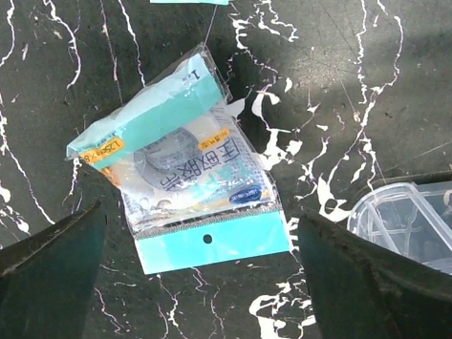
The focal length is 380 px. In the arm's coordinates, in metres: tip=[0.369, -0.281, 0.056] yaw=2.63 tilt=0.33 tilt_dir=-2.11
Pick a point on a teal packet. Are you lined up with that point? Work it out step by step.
Teal packet: pixel (204, 205)
Where the gripper would land: (200, 186)
Offset right in the image ~ 0.001 m
Offset up in the image ~ -0.011 m
Image right, in the arm's axes = (cos(yaw), sin(yaw)) = (cos(2.63), sin(2.63)) = (-0.872, 0.490)
Image up, in the arm's axes = (-sin(yaw), cos(yaw)) = (-0.490, -0.872)
Move = offset right * image right + offset up * image up = 0.001 * (-0.872, 0.490) + (-0.011) * (-0.490, -0.872) = (0.005, 0.010) m
Target = tip + move = (0.369, -0.281) + (0.005, 0.010) = (0.374, -0.271) m
Length of the move = sqrt(0.005**2 + 0.010**2) = 0.011 m
Lined up (within 0.02 m)? 0.011 < 0.02, so yes
